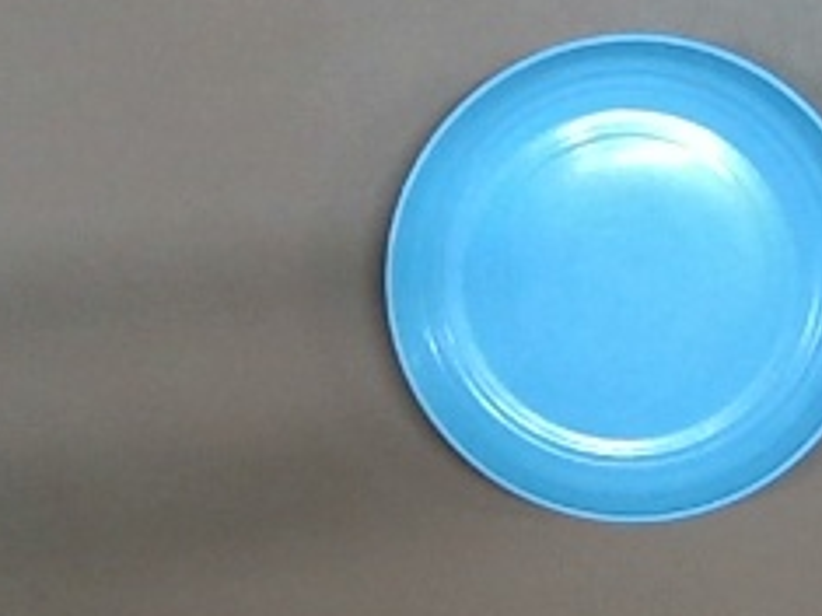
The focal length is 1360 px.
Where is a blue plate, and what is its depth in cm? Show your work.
Location: (634, 239)
Edge pixels: (633, 36), (633, 519)
Apparent size = 519 - 36 = 483 px
True size ≈ 19.6 cm
Depth = focal length · true size / apparent size = 1360 · 19.6 / 483 = 55.2 cm
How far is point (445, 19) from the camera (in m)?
0.559
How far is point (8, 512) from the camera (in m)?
0.593
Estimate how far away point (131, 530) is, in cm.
59.0
